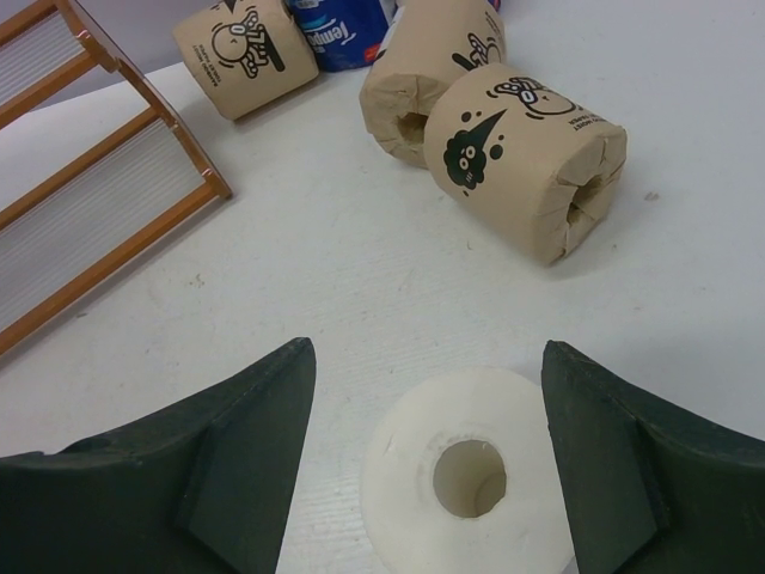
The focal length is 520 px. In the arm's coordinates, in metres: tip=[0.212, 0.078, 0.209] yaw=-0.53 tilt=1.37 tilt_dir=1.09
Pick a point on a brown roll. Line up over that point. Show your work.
Brown roll: at (446, 35)
Spot straight below the gripper: (487, 433)
Gap right in the image ≈ -0.019 m
Gap up in the image ≈ 0.301 m
Image right, in the arm's axes = (cos(yaw), sin(yaw)) = (cos(-0.53), sin(-0.53)) = (0.863, -0.506)
Image up, in the arm's axes = (-sin(yaw), cos(yaw)) = (0.506, 0.863)
Move = gap right × image right + gap up × image up = -0.019 × (0.863, -0.506) + 0.301 × (0.506, 0.863) = (0.136, 0.269) m
New position = tip + move = (0.212, 0.078) + (0.136, 0.269) = (0.348, 0.347) m
Distance to move = √(0.136² + 0.269²) = 0.301 m
Already lined up (within 0.02 m)? 0.301 ≥ 0.02, so no
